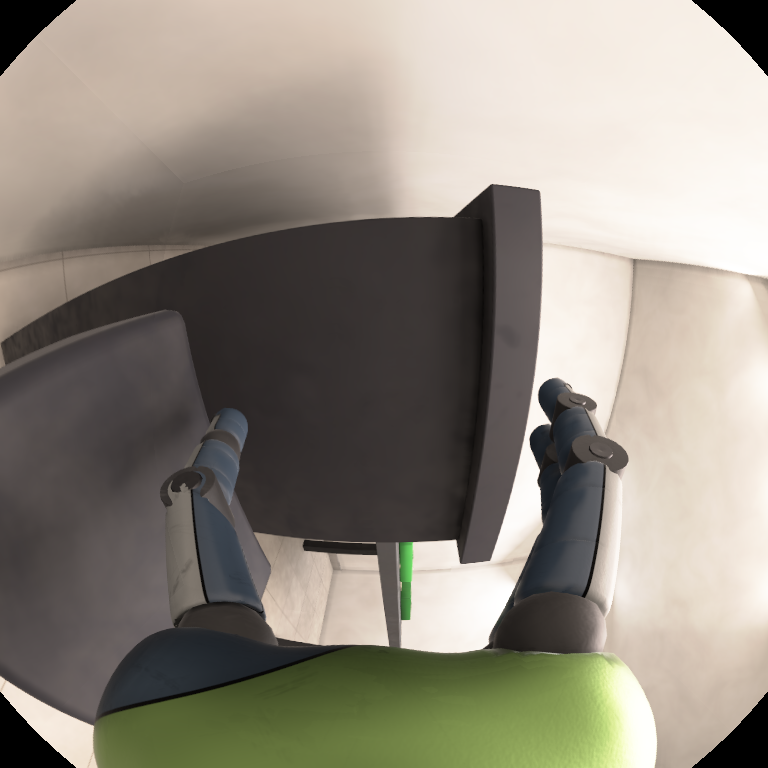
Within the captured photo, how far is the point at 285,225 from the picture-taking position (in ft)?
3.100

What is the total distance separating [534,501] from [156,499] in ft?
9.552

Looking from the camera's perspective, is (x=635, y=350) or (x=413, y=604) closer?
(x=635, y=350)

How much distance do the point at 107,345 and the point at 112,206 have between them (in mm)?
531

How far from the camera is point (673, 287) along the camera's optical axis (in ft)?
3.859

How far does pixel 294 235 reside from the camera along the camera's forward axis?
0.584ft

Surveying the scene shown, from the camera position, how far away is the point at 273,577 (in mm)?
1467

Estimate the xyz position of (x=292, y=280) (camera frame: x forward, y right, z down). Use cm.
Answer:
(19.0, -6.3, -7.2)

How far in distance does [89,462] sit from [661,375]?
2.390 m

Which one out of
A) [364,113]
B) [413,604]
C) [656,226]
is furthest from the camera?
[413,604]

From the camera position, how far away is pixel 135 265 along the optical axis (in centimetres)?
64.3

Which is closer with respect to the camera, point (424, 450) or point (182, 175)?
point (424, 450)

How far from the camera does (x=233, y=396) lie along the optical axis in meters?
0.226

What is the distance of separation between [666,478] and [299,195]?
2459 millimetres

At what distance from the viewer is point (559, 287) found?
167.0cm

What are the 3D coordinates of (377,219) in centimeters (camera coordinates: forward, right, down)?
(17.3, -0.4, -10.7)

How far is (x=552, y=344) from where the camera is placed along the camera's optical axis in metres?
1.821

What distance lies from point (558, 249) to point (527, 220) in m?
1.939

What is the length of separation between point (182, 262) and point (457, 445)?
270 mm

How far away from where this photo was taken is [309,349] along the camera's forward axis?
0.684 feet

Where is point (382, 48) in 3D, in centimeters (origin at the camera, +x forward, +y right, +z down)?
(12.9, -0.1, -27.4)

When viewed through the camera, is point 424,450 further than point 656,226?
No

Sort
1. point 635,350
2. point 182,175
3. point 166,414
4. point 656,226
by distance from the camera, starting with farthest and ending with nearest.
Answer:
point 635,350
point 656,226
point 182,175
point 166,414
